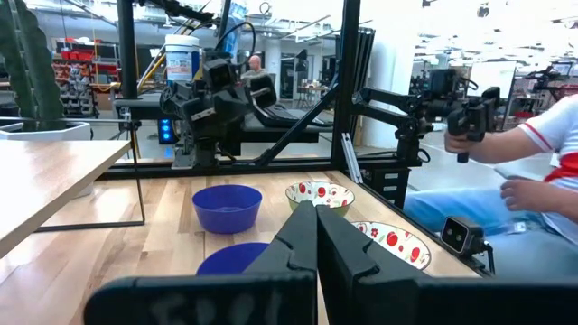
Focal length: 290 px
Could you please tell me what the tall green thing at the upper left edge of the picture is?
A cactus
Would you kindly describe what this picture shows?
Dark gripper fingers reach over a wooden table with blue and red-patterned bowls, with robotic equipment, a cactus and a person in jeans around it in a large workshop-like room.
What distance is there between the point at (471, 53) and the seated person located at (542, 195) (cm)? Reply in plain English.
The vector from the point at (471, 53) to the seated person located at (542, 195) has a length of 452.7 cm.
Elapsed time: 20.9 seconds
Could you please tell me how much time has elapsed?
20.9 seconds
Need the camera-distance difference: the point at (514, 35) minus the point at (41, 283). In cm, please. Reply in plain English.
Relative to the camera, the point at (514, 35) is deeper than the point at (41, 283) by 365.6 cm.
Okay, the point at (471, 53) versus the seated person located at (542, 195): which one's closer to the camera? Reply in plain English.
Of the point at (471, 53) and the seated person located at (542, 195), the one in front from the camera's view is the seated person located at (542, 195).
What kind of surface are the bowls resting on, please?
A light wooden tabletop
